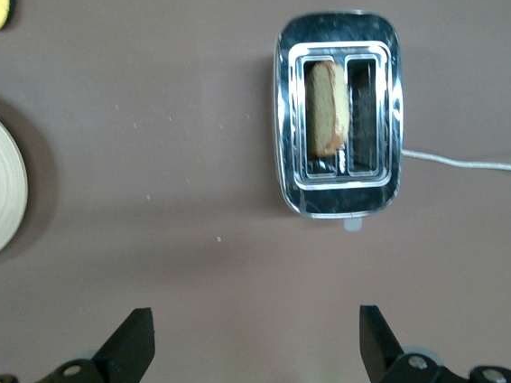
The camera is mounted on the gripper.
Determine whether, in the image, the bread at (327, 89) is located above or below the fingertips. above
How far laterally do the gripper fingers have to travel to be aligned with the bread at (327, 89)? 6.6 cm right
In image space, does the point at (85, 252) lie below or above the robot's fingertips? above
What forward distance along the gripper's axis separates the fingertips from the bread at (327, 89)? 24.4 cm
